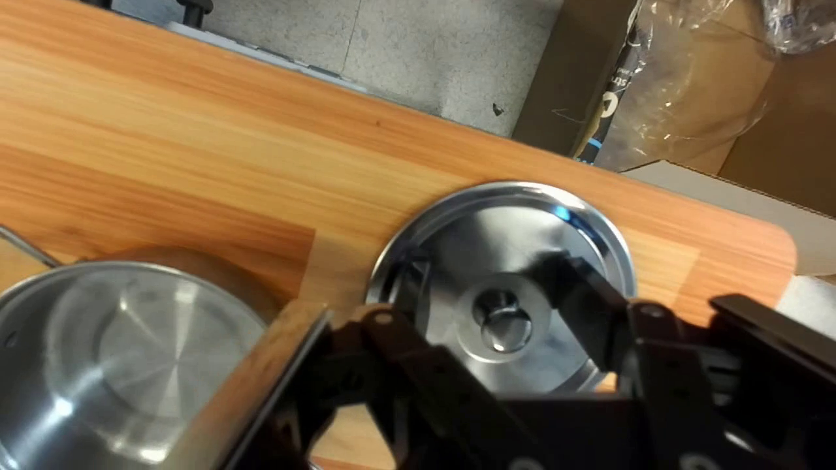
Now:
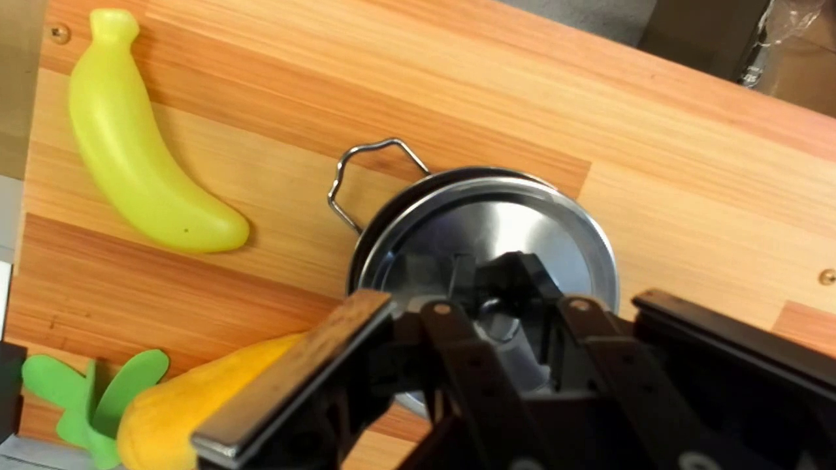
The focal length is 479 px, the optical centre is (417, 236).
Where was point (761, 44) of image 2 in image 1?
[632, 44]
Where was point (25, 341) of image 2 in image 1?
out of view
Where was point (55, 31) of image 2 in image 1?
out of view
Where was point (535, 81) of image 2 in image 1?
[227, 132]
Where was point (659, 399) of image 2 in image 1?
on the gripper
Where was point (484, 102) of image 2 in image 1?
[163, 158]
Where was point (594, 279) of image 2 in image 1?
hidden
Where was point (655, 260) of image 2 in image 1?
hidden
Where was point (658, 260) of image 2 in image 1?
hidden
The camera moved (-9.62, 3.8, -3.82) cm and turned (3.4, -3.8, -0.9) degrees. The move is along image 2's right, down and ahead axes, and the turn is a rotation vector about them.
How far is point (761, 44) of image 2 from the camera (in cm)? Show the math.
Match in image 1: (632, 44)
Lens distortion: small
With the camera's turn undone = (632, 44) rotated by (-3.4, 3.8, 0.9) degrees = (669, 74)
Disparity in x = 669 − 761 = -92 px
Pixels from centre = 669 − 417 = 252 px
Depth = (focal length × move right − pixels from centre × move ahead) / disparity = (479 × (-9.62) − 252 × (-3.82)) / (-92) = (-4607.98 − (-962.64)) / (-92) = -3645.34 / (-92) = 39.6 cm
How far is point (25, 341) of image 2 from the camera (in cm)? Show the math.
Match in image 1: out of view, so can't triangulate
Estimated depth ≈ 21.7 cm
